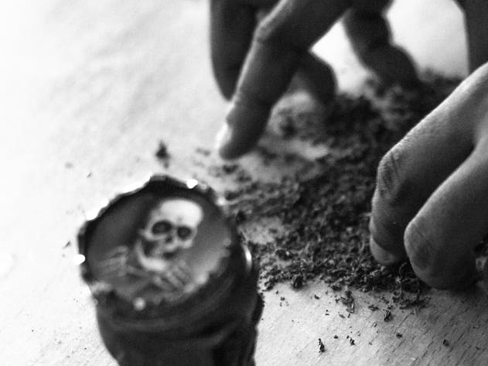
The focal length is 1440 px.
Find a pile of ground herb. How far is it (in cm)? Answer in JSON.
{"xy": [332, 196], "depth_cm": 46.3}
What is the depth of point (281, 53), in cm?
49.0
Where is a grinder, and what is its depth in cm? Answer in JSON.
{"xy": [176, 303], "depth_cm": 32.2}
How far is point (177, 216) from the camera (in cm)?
33.4
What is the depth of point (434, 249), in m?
0.388
